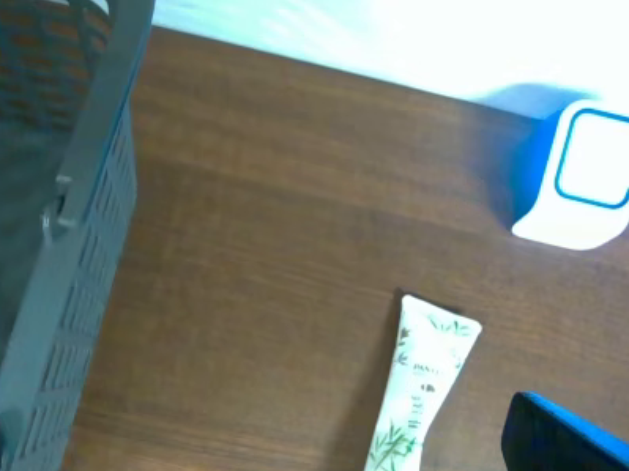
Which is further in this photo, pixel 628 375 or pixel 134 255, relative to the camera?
pixel 628 375

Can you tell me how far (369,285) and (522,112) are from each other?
26.8 cm

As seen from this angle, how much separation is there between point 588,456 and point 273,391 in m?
0.426

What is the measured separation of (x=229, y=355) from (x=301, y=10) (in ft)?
1.131

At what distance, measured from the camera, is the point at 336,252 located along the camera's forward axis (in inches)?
20.65

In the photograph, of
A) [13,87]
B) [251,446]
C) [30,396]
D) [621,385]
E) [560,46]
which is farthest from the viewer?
[621,385]

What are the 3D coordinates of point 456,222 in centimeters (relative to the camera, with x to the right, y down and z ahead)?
(14.6, -1.3, 55.6)

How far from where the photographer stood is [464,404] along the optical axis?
50.7cm

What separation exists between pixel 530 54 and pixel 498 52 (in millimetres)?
28

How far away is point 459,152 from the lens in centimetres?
57.9

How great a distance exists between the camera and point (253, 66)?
0.565 m

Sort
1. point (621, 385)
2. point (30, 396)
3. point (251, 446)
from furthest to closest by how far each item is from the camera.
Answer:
point (621, 385) → point (251, 446) → point (30, 396)

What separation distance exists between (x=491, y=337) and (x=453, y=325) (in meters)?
0.050

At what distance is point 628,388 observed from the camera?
0.540m

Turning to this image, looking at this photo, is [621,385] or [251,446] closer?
[251,446]

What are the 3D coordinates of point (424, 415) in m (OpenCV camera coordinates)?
(0.099, 0.164, 0.477)

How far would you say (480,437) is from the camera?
50.1cm

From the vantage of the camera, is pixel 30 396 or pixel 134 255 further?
pixel 134 255

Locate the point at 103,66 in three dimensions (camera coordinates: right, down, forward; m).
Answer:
(-0.097, -0.077, 0.226)

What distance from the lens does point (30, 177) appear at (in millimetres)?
458

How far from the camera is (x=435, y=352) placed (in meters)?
0.492

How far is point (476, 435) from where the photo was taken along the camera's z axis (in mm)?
501

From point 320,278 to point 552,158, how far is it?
0.805ft
